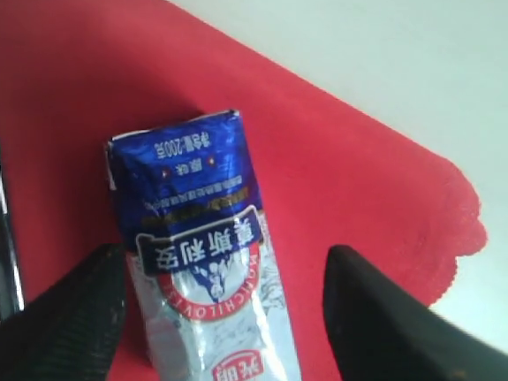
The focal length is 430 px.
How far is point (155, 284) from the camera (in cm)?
13.9
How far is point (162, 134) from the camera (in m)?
0.138
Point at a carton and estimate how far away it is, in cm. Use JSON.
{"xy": [200, 226], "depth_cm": 13.8}
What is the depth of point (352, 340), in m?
0.099
